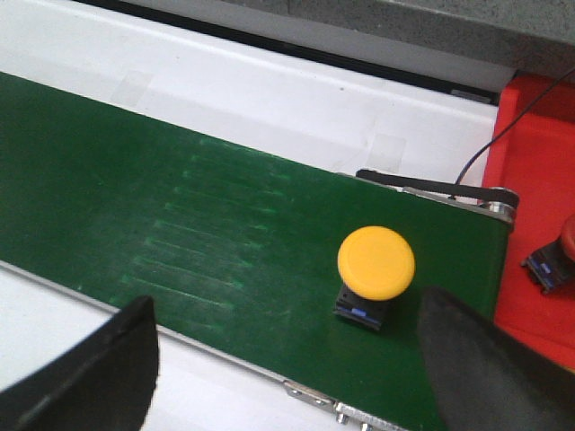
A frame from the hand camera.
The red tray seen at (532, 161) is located 36.7 cm from the end effector's fingertips.
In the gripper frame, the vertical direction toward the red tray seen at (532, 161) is down.
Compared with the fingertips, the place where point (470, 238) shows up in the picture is higher.
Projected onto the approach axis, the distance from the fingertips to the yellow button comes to 11.1 cm.
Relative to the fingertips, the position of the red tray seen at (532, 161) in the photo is higher.
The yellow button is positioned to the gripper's right.
